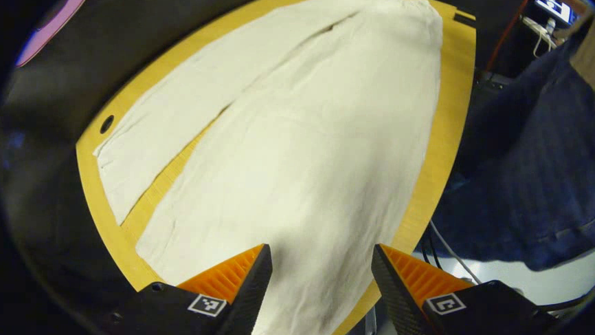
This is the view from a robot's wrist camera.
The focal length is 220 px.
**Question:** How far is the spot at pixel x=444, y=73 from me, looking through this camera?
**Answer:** Close to 10.3 in.

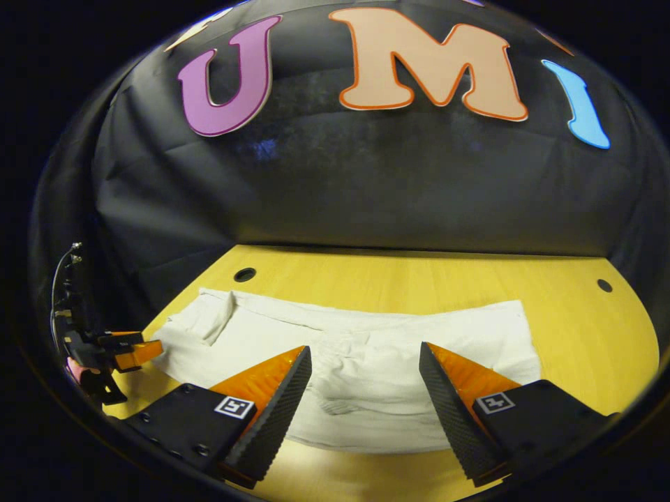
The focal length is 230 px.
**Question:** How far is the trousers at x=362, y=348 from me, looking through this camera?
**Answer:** Close to 9.8 in.

